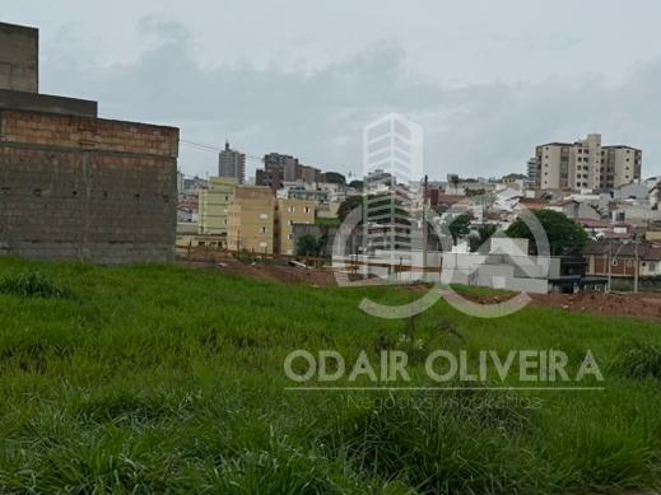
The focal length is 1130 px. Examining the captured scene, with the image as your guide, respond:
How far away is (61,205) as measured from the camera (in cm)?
2404

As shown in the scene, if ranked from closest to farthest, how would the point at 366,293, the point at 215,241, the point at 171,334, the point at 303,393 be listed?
the point at 303,393 → the point at 171,334 → the point at 366,293 → the point at 215,241

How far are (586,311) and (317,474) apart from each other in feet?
103

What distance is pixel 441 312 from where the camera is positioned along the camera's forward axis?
22.5m

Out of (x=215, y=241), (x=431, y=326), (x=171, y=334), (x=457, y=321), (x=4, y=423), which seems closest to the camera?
(x=4, y=423)

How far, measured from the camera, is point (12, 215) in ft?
75.9

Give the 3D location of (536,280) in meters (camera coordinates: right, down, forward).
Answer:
(9.84, 1.59, 53.40)

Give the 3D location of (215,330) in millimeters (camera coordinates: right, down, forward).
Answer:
(-1489, 1096, 15168)

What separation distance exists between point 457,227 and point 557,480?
3737 centimetres

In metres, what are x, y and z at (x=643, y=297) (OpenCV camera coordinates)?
(11.76, 1.87, 41.67)

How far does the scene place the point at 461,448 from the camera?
8901 millimetres

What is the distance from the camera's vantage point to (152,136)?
25.9m

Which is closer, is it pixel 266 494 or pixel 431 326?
pixel 266 494

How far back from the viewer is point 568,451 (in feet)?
32.8

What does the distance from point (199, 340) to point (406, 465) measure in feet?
20.4

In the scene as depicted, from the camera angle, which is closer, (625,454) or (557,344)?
(625,454)

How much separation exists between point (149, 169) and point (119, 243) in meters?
1.83

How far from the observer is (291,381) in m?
12.2

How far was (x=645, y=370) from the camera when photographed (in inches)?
612

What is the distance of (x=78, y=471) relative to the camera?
7.25 metres

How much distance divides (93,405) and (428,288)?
756 inches

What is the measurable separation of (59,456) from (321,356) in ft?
24.4
